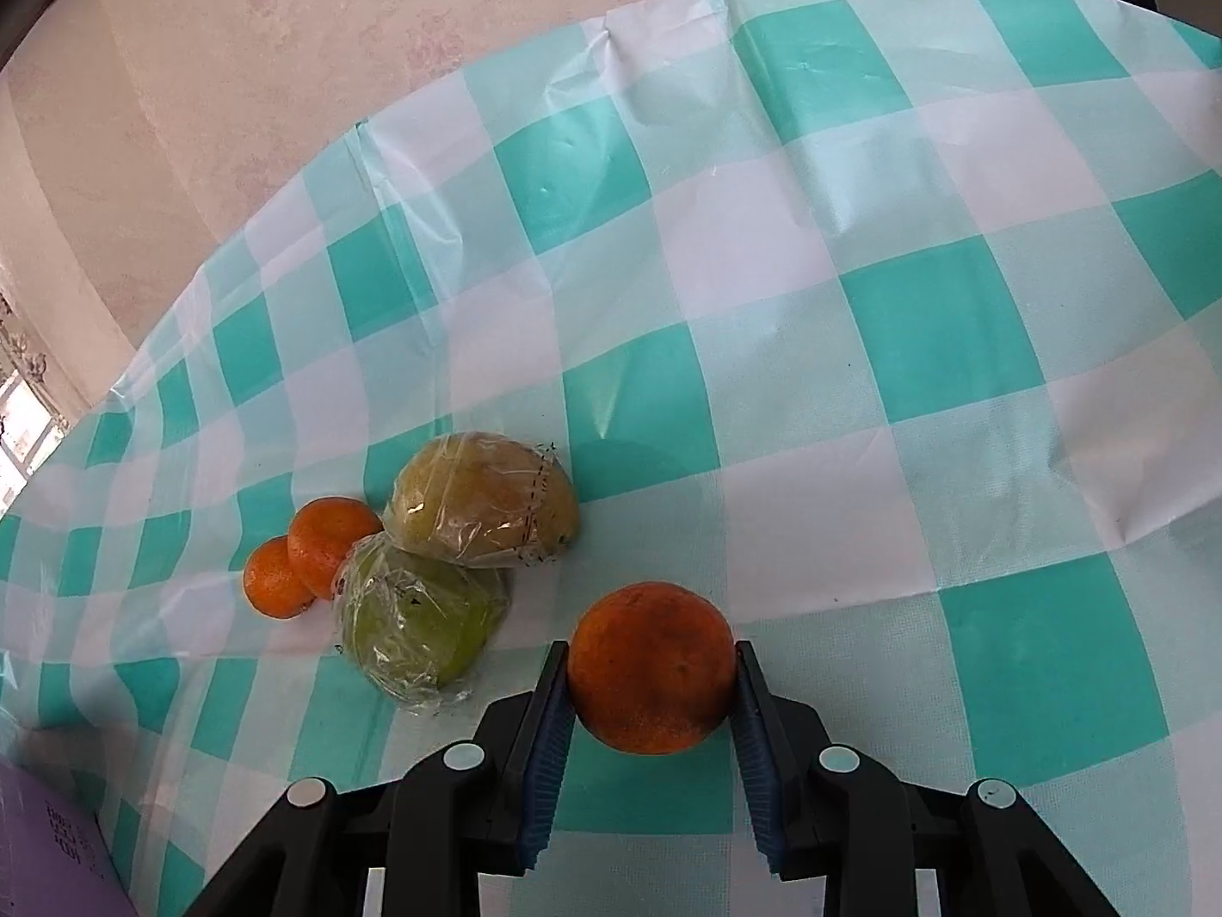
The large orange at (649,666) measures 3.5 cm across.
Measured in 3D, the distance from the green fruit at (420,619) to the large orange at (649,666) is 8.3 cm.
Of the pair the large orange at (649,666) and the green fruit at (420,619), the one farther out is the green fruit.
